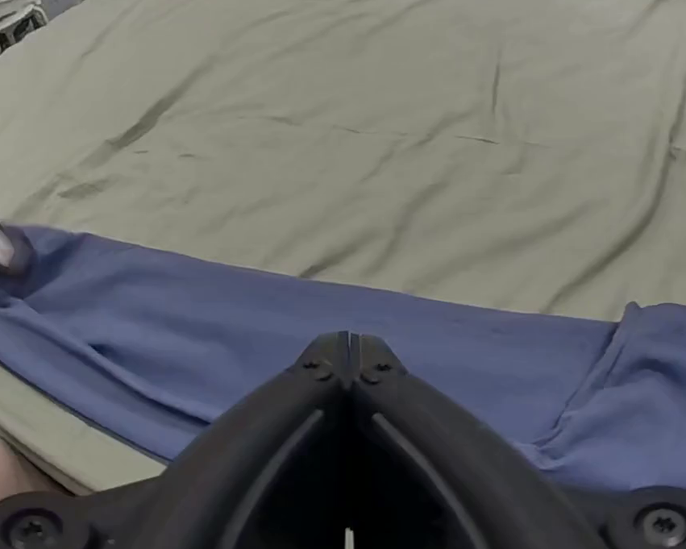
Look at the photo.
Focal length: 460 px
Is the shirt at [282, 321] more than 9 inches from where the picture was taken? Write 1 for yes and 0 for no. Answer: 1
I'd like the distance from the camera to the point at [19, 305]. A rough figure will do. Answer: 32 centimeters
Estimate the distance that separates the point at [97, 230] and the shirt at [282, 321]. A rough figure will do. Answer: 21 centimeters
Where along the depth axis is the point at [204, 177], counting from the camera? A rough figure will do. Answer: 42 centimeters
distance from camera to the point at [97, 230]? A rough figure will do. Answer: 39 centimeters
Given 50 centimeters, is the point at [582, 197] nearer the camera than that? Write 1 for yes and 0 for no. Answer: 1
